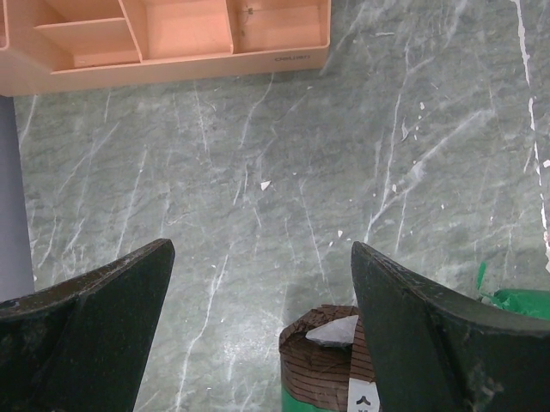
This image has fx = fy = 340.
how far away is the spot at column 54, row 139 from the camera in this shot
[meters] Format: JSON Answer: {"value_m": 0.336}
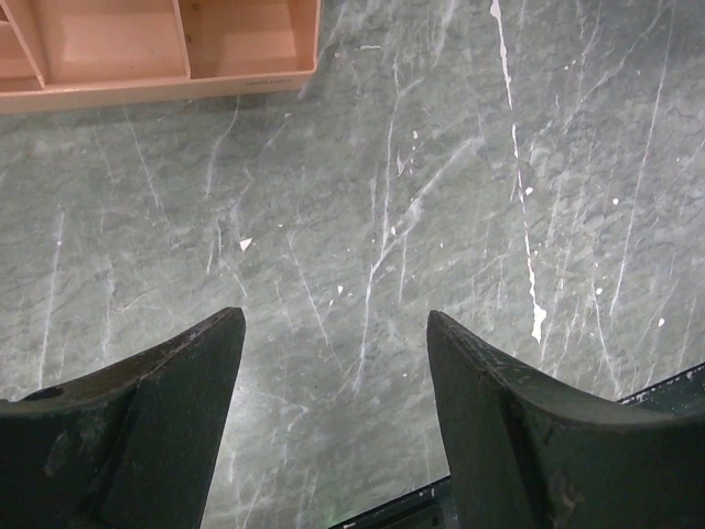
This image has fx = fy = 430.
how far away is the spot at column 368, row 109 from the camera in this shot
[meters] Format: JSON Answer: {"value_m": 0.348}
